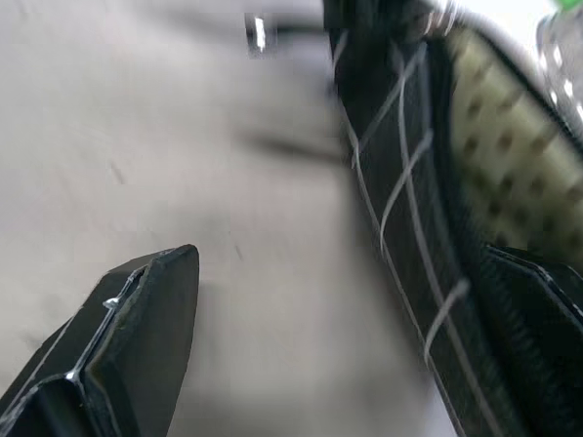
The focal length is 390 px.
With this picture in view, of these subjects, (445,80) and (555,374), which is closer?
(555,374)

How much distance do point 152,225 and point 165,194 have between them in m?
0.011

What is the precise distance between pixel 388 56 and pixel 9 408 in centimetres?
11.2

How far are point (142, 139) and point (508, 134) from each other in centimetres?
10.0

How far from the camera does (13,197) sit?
0.095 metres

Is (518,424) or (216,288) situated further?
(216,288)

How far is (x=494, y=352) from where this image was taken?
0.223ft

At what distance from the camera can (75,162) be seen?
0.347 ft

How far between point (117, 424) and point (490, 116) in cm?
9.6

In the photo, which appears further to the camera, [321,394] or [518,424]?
[321,394]

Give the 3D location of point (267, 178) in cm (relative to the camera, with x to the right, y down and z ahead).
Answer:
(-0.9, -1.4, 13.4)

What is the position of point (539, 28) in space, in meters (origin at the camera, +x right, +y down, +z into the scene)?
(0.210, -0.161, 0.322)

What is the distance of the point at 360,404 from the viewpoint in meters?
0.115

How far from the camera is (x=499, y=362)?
0.220ft

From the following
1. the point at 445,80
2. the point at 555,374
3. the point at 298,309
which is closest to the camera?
the point at 555,374

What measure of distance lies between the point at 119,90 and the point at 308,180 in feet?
0.228

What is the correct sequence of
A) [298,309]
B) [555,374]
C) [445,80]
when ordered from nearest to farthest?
1. [555,374]
2. [445,80]
3. [298,309]

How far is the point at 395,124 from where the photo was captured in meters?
0.099

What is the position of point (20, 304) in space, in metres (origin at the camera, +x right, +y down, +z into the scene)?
(-0.063, 0.020, 0.088)

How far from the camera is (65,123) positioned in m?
0.108

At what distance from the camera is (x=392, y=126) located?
3.97 inches

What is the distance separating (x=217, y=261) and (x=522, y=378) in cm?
8.0

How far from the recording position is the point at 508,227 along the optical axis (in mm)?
84
